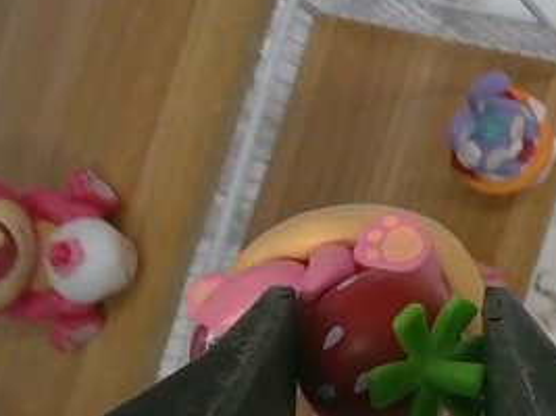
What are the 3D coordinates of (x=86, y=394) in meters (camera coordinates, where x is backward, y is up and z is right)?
(-0.251, -0.054, -0.054)

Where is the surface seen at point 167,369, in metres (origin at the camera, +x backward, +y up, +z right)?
(-0.243, -0.046, -0.031)

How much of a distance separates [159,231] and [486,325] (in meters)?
0.131

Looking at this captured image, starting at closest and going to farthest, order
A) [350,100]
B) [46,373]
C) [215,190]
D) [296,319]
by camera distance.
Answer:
[296,319] < [215,190] < [46,373] < [350,100]

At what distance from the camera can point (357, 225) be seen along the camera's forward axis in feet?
0.539

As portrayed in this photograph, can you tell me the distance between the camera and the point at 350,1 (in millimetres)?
519

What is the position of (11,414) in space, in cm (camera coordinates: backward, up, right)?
(-27.0, -6.4, -8.1)

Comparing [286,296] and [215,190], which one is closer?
[286,296]

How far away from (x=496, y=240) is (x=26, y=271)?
273mm

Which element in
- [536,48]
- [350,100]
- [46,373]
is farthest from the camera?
[350,100]

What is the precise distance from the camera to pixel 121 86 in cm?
25.8

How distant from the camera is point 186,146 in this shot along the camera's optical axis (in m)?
0.238

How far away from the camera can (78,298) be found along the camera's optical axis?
0.227m

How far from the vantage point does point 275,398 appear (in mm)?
118

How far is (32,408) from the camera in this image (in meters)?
0.265

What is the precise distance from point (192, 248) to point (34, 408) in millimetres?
75

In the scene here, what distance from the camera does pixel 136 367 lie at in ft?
0.787

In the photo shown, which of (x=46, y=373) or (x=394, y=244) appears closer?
(x=394, y=244)

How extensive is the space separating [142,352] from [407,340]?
0.118m

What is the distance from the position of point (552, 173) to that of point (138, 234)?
252 millimetres

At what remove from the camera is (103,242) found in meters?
0.224
